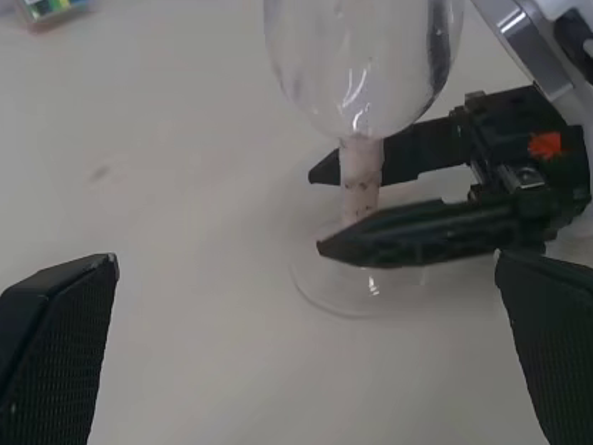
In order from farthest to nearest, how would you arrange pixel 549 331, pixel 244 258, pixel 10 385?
1. pixel 244 258
2. pixel 549 331
3. pixel 10 385

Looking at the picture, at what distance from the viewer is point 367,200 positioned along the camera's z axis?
0.771 ft

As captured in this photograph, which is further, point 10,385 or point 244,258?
point 244,258

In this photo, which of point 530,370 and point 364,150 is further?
point 364,150

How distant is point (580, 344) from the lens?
7.9cm

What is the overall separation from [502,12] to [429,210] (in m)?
0.074

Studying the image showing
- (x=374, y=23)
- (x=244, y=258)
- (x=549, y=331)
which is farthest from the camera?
(x=244, y=258)

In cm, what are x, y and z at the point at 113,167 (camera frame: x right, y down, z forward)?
(-11.8, -3.6, 35.8)

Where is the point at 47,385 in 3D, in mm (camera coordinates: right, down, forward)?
(-31, 21, 69)

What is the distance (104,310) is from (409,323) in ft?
0.595

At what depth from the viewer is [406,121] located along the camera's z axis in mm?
189

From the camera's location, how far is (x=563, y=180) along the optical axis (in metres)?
0.211

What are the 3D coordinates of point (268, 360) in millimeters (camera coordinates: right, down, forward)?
(-12, 60, 245)

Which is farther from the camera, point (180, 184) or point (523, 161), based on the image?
point (180, 184)

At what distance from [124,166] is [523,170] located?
243 mm

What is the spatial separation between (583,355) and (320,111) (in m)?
0.127

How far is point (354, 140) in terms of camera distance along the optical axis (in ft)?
0.683

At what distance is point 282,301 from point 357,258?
0.058 metres

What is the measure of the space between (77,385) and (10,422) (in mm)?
20

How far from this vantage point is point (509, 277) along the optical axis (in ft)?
0.335

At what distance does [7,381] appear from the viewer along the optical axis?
6.0cm

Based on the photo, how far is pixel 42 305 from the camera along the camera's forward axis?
7.2cm

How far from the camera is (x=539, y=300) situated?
91 millimetres
